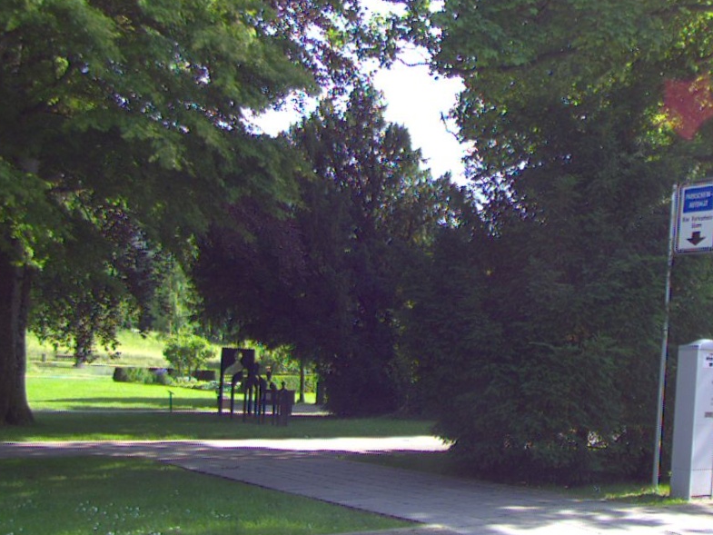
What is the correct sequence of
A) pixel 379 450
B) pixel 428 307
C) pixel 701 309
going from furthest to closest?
pixel 379 450 > pixel 428 307 > pixel 701 309

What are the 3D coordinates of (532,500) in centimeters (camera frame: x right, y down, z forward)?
(182, 231, 906)

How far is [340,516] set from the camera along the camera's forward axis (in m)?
7.81

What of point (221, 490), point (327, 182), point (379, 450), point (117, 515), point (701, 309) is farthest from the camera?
point (327, 182)

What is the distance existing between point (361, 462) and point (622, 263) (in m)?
4.84

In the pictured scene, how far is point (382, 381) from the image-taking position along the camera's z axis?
32.0 metres

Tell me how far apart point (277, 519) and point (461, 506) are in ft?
6.76

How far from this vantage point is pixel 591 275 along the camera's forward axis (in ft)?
34.9

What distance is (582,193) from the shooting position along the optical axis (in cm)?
1121

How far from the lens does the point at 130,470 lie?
36.8ft

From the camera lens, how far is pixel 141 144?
8.00 meters

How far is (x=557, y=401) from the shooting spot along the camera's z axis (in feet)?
35.9

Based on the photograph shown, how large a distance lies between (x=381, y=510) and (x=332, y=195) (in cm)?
2276

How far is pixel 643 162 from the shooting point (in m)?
10.9

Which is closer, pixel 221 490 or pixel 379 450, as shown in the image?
pixel 221 490

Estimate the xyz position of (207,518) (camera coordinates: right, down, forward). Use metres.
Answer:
(-1.25, 2.02, 7.33)

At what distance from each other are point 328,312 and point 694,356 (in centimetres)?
2036

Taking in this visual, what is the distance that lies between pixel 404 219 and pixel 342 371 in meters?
7.77

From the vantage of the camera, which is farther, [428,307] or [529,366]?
[428,307]

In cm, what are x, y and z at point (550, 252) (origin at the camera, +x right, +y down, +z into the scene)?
(243, -17, 1123)

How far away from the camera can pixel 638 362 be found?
435 inches

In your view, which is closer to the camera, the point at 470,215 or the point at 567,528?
the point at 567,528

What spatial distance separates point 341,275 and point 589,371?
63.6 ft
